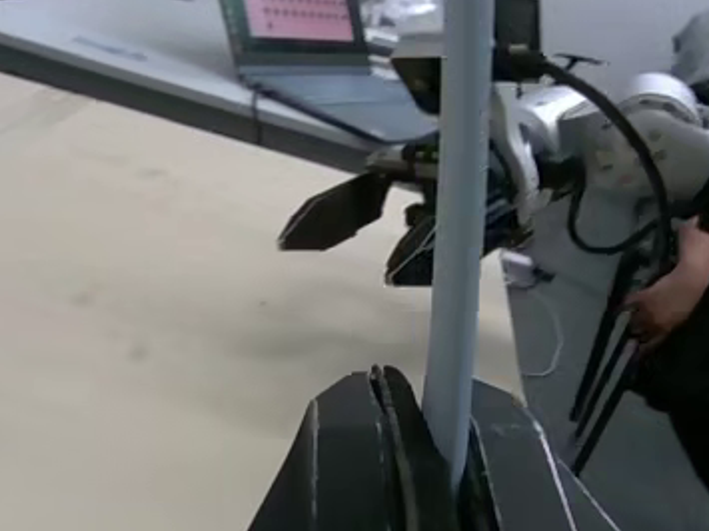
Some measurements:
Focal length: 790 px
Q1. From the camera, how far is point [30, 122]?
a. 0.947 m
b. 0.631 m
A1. b

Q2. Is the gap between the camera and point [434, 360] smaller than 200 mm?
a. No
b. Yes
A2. b

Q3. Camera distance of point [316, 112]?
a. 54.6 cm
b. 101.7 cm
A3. b

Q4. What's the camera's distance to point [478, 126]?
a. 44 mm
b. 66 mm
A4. b

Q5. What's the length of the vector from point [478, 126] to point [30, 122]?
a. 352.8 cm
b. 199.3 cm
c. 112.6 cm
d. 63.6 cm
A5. d

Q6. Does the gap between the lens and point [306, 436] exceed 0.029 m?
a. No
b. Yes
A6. b

